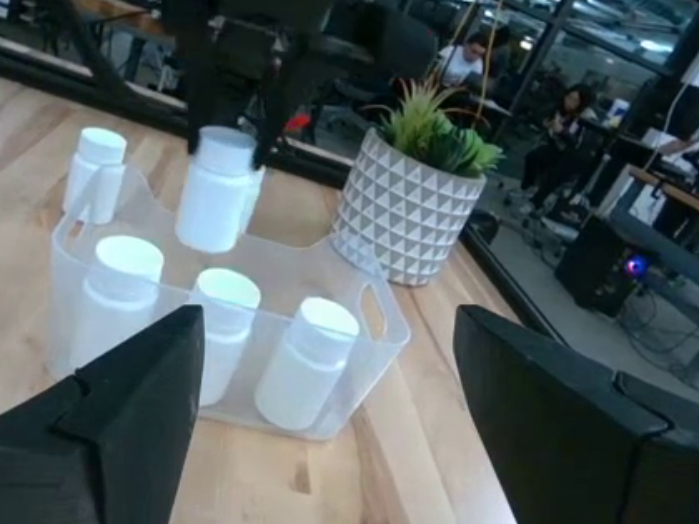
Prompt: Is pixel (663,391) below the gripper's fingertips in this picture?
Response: yes

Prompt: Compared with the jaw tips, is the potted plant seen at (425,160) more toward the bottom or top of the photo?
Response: top

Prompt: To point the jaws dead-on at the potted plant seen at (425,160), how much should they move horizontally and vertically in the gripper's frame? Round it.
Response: 12 centimeters right; 5 centimeters down

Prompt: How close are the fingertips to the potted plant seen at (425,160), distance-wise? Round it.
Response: approximately 44 centimeters

